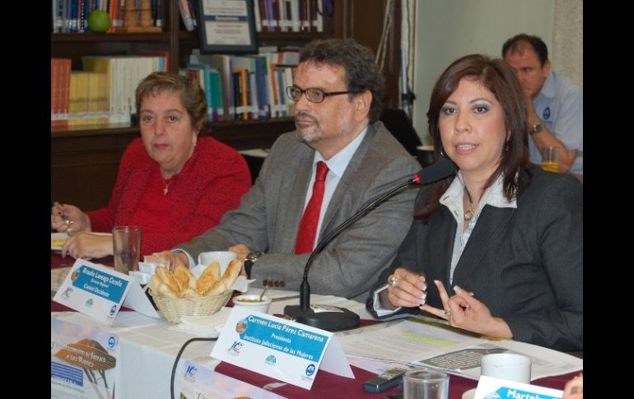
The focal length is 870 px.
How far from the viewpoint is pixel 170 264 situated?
2.52m

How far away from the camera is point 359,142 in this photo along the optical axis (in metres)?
2.78

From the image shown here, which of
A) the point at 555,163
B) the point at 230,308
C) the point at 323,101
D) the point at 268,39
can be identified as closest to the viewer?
the point at 230,308

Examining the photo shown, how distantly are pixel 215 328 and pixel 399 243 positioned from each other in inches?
29.1

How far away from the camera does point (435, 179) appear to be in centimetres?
190

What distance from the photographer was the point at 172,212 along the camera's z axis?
3160 mm

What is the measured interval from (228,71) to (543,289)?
126 inches

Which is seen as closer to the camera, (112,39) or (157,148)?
(157,148)

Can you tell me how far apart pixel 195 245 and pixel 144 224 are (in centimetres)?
53

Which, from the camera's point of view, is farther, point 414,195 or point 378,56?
point 378,56

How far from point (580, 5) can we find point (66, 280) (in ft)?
12.5

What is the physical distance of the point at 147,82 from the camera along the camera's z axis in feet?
10.5

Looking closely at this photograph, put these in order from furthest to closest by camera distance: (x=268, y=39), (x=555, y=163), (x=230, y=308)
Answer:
(x=268, y=39) → (x=555, y=163) → (x=230, y=308)

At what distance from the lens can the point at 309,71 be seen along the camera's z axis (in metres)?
2.76

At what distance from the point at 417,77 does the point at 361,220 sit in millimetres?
3516

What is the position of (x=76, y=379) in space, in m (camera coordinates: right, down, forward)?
(-0.56, 0.42, 2.03)

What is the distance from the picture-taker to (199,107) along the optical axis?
3234mm

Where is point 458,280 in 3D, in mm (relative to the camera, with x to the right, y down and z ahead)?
(355, 203, 2186)

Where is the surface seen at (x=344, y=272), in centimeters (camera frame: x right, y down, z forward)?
(8, 21, 244)

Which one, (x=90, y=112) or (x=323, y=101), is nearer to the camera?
(x=323, y=101)

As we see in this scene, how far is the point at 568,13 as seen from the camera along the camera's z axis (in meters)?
5.11

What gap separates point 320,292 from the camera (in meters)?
2.44

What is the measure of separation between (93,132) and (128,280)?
2476 mm
